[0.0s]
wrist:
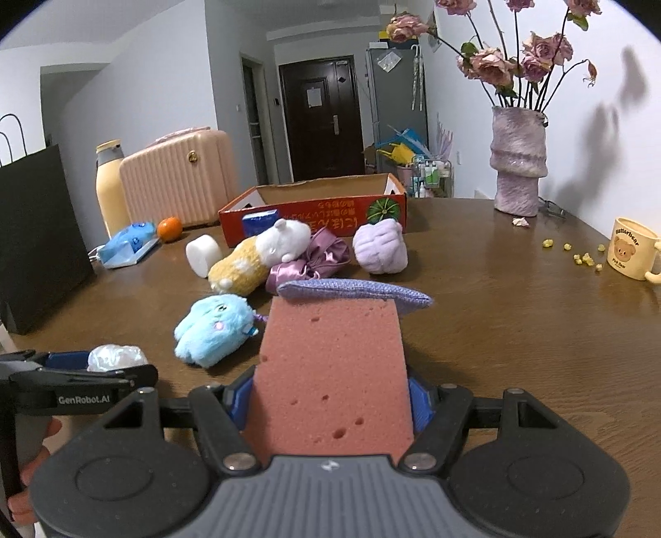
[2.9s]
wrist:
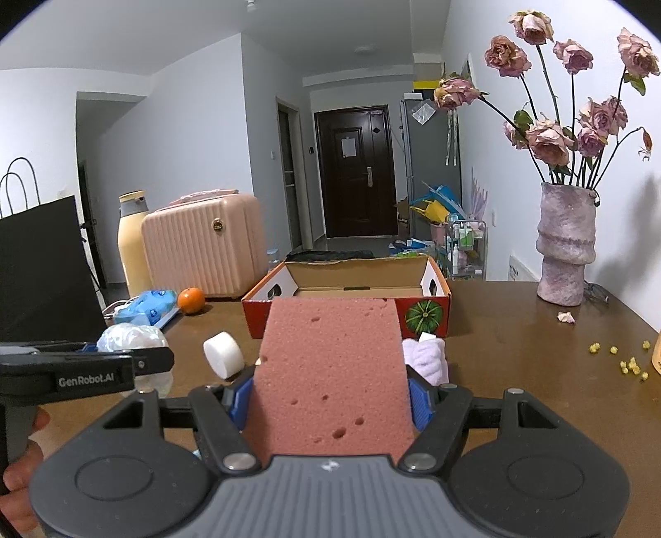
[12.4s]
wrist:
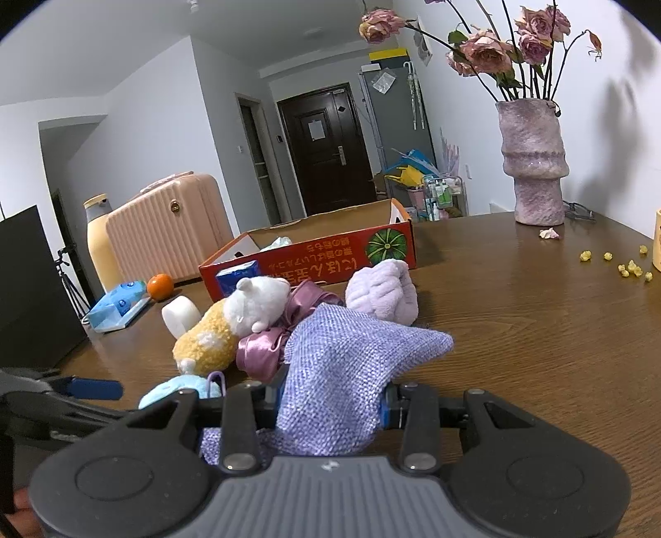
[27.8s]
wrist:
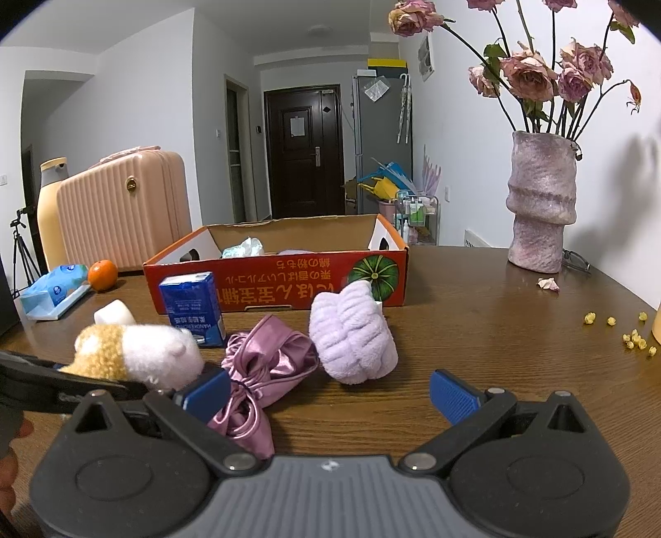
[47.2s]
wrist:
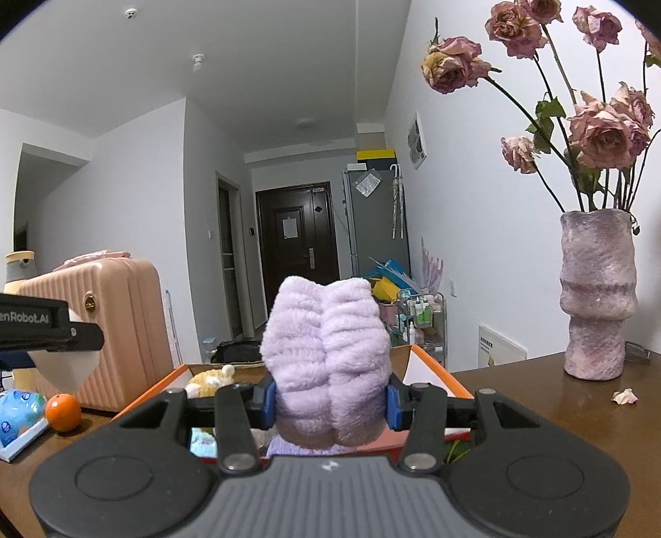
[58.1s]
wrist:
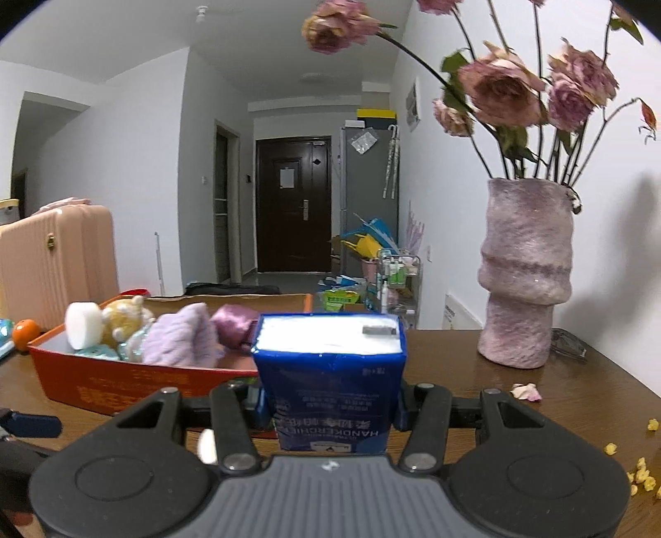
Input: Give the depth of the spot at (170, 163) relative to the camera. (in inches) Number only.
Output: 91
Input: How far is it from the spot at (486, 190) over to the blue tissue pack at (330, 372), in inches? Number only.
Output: 41
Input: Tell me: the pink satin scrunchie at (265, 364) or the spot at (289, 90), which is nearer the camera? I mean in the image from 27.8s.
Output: pink satin scrunchie at (265, 364)
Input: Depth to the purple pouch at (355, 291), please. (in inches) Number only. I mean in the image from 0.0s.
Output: 6
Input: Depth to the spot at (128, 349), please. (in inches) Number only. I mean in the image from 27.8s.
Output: 8
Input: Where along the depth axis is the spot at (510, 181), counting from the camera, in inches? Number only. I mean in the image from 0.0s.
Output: 21
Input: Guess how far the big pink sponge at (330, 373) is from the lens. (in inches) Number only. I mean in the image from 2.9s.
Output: 5
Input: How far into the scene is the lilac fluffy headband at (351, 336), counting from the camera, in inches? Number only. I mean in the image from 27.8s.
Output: 9
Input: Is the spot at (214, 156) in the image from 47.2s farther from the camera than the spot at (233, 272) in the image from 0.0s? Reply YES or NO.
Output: YES
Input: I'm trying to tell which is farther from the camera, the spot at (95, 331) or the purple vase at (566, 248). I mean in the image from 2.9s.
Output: spot at (95, 331)
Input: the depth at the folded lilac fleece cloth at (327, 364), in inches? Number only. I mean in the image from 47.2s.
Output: 5
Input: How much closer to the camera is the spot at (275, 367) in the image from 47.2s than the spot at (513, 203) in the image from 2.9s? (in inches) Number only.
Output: 47
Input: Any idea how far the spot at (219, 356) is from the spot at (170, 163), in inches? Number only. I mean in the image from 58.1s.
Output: 107
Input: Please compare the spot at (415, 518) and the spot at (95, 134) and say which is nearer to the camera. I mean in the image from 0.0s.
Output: spot at (415, 518)
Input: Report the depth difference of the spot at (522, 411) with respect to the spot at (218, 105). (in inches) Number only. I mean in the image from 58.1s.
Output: -111
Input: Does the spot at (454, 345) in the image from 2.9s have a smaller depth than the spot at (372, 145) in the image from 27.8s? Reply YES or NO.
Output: YES
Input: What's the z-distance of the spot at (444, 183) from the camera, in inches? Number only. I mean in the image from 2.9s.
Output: 109
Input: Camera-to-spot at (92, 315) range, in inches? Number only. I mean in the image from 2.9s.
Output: 20
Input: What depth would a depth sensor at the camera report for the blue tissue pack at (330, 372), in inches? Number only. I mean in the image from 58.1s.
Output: 4
